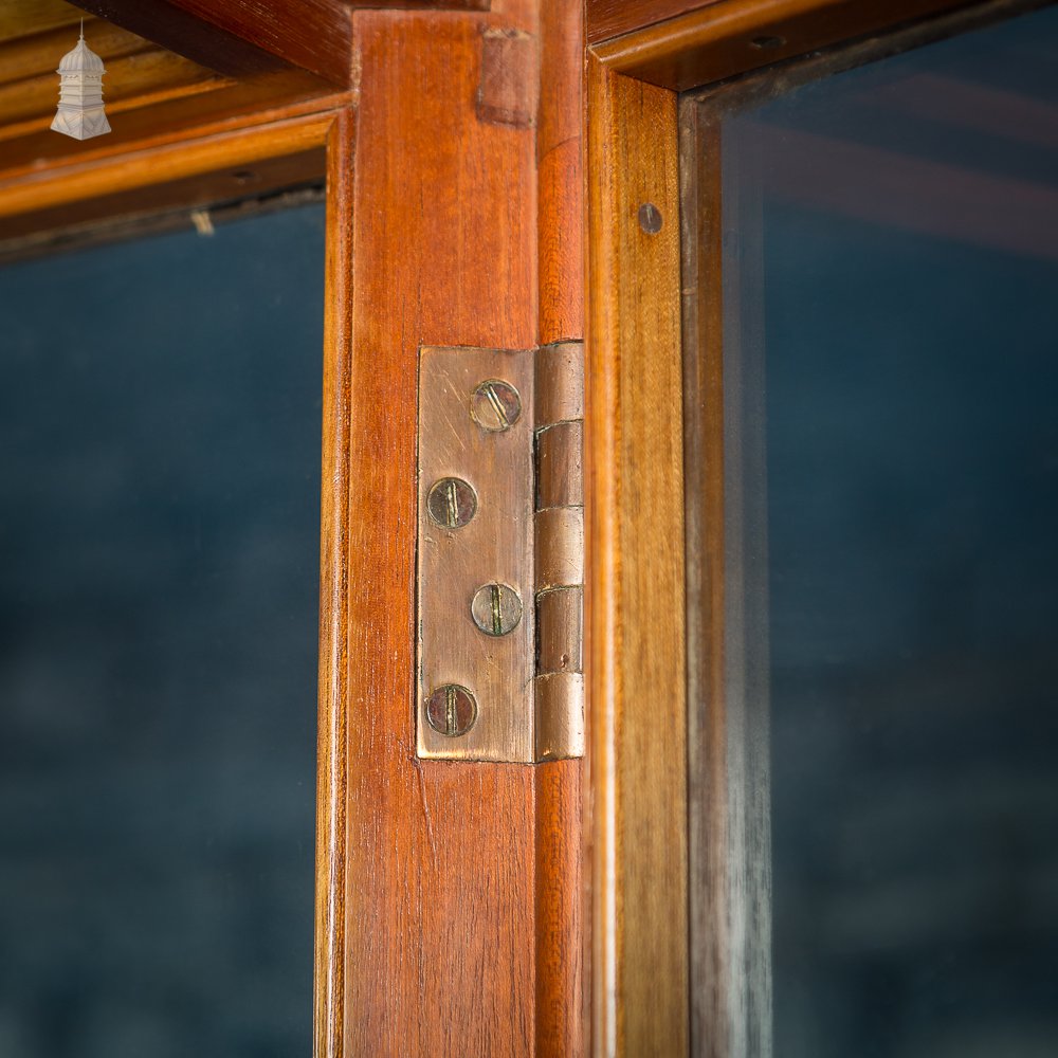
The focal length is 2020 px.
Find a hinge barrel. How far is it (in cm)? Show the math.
Position in the image: (559, 551)
Edges: (559, 345), (559, 758)
Size in pixels = 758 − 345 = 413 px
Real size ≈ 10.0 cm
Distance from the camera = focal length × real size / size in pixels = 2020 × 10.0 / 413 = 48.9 cm
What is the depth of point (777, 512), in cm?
49.3
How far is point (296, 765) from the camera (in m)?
0.533
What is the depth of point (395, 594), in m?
0.500
